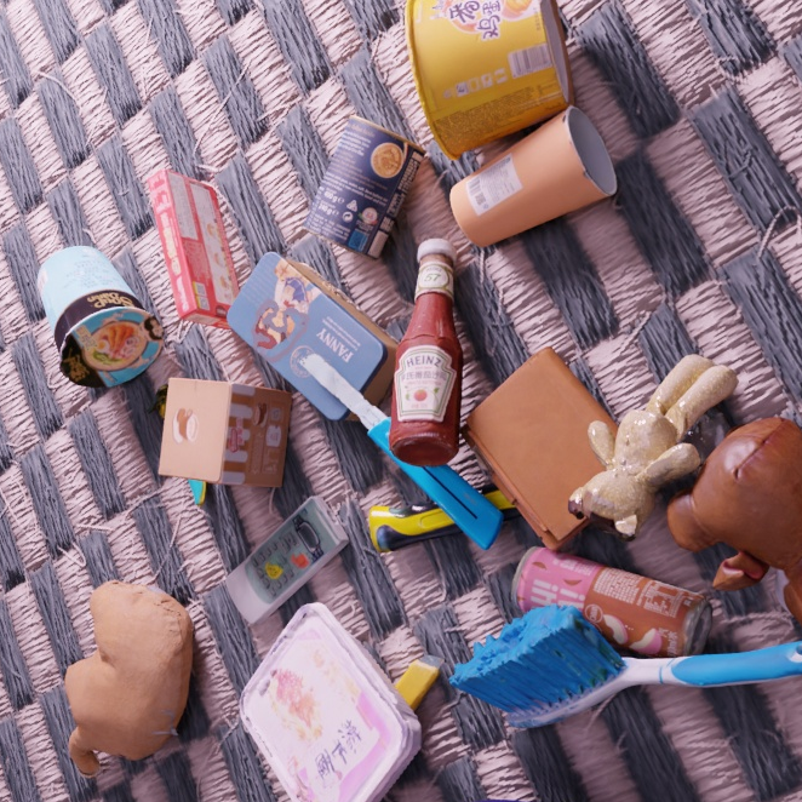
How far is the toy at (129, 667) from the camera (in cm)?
110.3
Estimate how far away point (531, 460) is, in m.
0.87
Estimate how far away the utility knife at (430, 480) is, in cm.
94.4
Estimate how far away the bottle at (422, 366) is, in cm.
93.7
